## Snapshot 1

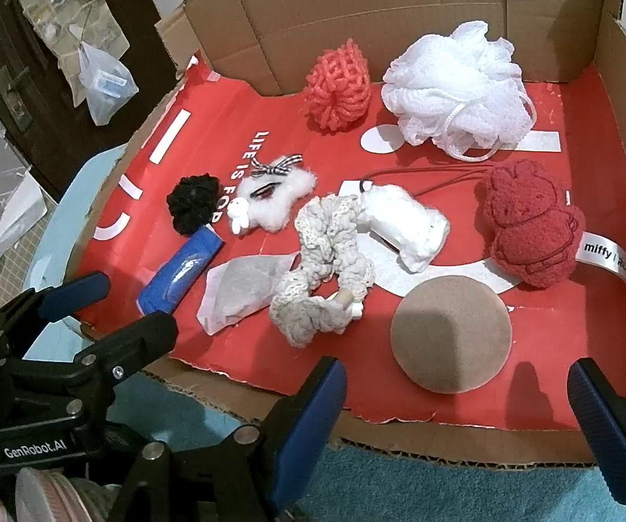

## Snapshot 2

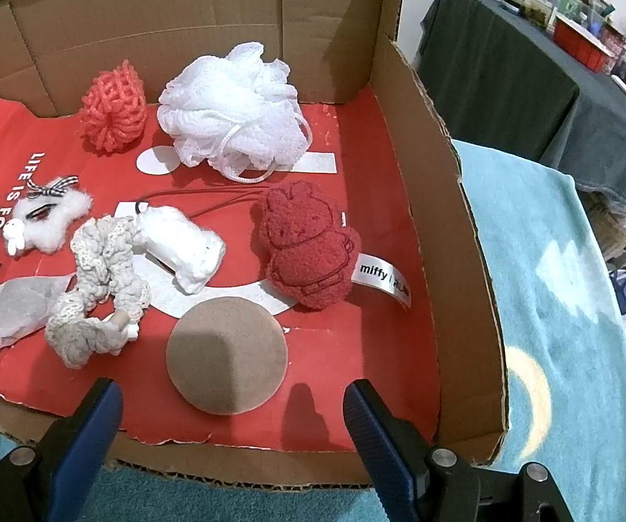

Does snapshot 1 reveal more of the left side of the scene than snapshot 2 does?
yes

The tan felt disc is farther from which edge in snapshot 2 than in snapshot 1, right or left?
right

